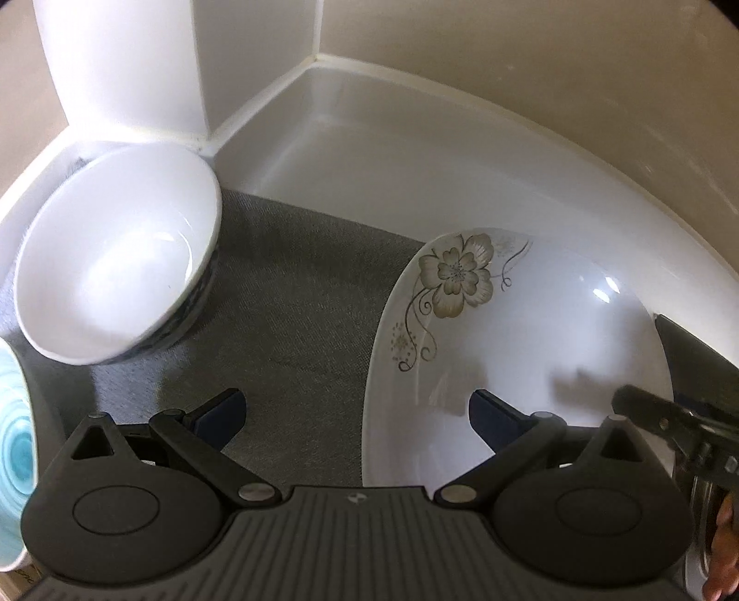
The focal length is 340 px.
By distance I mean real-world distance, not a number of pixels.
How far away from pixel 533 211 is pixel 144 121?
0.317 metres

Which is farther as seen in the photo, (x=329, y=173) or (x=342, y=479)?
(x=329, y=173)

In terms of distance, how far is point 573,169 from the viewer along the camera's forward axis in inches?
9.81

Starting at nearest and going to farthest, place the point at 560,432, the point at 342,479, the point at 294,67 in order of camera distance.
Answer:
the point at 560,432, the point at 342,479, the point at 294,67

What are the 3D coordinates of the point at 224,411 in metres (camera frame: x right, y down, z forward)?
(-0.051, 0.038, 0.116)

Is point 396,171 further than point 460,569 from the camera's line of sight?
Yes

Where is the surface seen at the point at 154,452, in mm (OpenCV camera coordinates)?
(-59, 41, 79)

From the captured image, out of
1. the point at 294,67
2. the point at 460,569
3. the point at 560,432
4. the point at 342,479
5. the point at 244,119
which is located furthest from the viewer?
the point at 294,67

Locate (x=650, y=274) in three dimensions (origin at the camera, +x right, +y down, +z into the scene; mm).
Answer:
(296, -34, 258)

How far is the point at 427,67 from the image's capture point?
23.4 centimetres

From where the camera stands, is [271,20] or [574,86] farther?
[574,86]

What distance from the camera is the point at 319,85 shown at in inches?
10.15

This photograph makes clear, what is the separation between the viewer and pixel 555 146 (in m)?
0.242

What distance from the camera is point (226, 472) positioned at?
6.6cm

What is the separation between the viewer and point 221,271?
7.53 inches

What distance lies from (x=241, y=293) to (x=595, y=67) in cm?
31.6

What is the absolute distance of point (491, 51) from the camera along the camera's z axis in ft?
0.669

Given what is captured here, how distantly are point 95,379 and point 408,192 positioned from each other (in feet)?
0.800

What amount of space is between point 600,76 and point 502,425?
282 mm

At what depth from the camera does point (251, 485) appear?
0.207 ft

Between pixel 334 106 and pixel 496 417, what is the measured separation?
0.283 metres

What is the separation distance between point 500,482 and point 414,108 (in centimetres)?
28.5

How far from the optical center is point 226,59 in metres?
0.151
